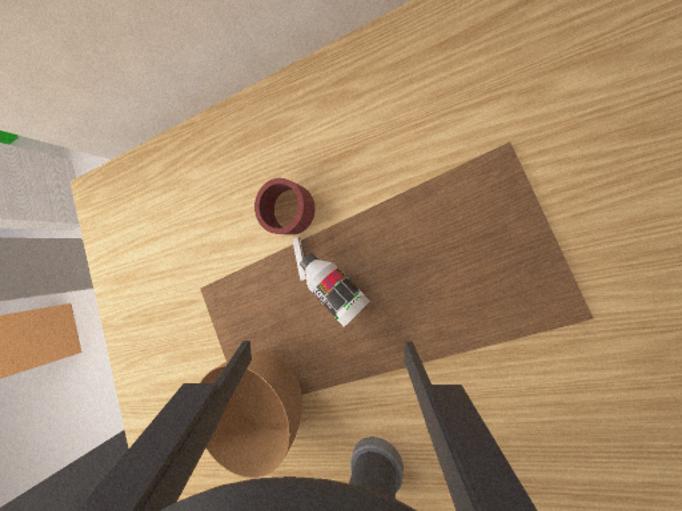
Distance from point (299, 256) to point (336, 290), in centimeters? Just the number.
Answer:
11.2
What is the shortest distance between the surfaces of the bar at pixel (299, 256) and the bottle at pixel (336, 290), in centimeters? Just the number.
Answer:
1.3
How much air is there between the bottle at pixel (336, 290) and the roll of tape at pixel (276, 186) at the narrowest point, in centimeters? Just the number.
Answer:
4.9
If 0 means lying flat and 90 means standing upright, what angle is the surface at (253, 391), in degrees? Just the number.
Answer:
0
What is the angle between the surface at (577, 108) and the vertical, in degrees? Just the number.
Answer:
90
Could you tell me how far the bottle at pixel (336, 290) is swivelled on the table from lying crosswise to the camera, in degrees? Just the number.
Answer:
44
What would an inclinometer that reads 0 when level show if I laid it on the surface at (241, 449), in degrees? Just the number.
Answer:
80
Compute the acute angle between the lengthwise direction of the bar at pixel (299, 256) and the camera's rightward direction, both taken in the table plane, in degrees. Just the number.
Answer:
78
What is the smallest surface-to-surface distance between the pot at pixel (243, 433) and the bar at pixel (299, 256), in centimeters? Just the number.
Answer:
15.6
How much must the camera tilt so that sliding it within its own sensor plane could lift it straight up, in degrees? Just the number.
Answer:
72
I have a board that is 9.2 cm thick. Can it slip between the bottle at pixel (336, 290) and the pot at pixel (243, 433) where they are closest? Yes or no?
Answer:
yes
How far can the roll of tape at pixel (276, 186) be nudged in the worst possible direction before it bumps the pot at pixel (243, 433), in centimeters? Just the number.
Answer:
22.4
